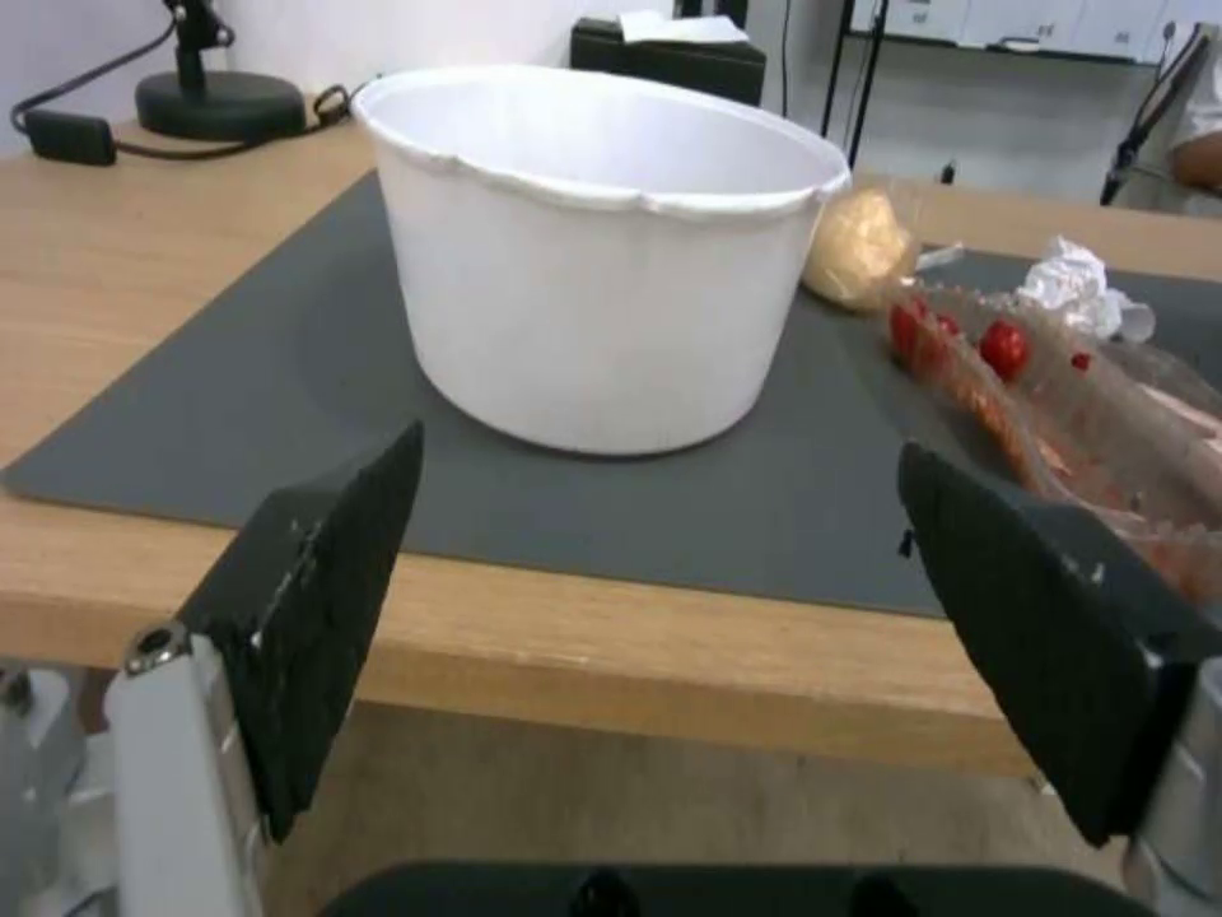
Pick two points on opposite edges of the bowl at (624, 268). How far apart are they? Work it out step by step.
Physical size ≈ 17.6 cm
Edges: (389, 227), (792, 298)
Apparent size = √((792 - 389)² + (298 - 227)²) = 409 px
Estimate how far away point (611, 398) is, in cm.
25.5
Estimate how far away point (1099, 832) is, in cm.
8.0
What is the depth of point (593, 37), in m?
0.610
